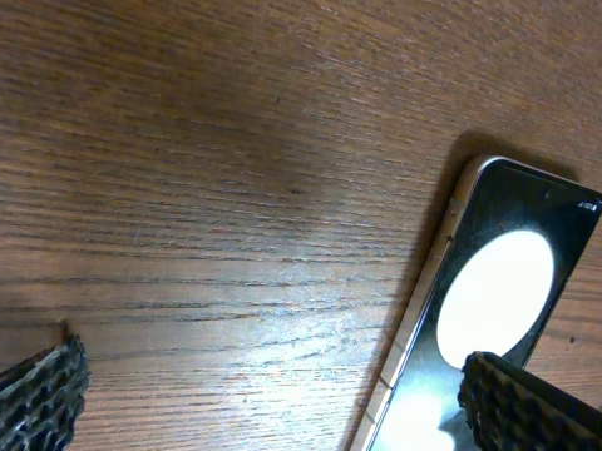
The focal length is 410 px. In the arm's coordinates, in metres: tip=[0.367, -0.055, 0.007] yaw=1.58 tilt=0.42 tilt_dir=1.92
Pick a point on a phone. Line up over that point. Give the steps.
Phone: at (522, 214)
Spot straight below the gripper: (248, 324)
Error right in the picture ~ 0.091 m
Error up in the picture ~ 0.025 m
Picture right, in the arm's axes = (cos(yaw), sin(yaw)) = (cos(1.58), sin(1.58)) = (-0.009, 1.000)
Picture up, in the arm's axes = (-sin(yaw), cos(yaw)) = (-1.000, -0.009)
Move = error right * picture right + error up * picture up = 0.091 * (-0.009, 1.000) + 0.025 * (-1.000, -0.009) = (-0.026, 0.091) m
New position = tip + move = (0.367, -0.055) + (-0.026, 0.091) = (0.341, 0.036) m
Distance to move = sqrt((-0.026)**2 + 0.091**2) = 0.095 m
Lined up to begin with (within 0.02 m)? 0.095 >= 0.02, so no
